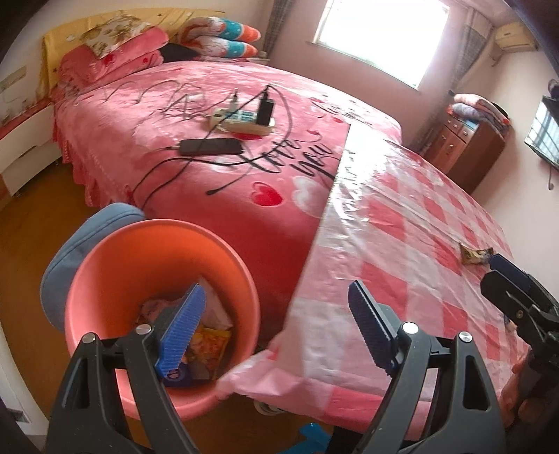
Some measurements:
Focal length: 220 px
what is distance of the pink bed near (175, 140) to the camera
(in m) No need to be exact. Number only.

0.41

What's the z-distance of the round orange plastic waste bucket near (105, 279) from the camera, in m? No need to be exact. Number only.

0.20

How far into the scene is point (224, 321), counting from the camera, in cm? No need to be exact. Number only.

26

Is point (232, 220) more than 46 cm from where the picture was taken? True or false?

False

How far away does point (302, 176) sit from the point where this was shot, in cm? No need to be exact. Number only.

41

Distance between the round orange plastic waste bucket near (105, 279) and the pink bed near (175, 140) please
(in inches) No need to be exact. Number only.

13

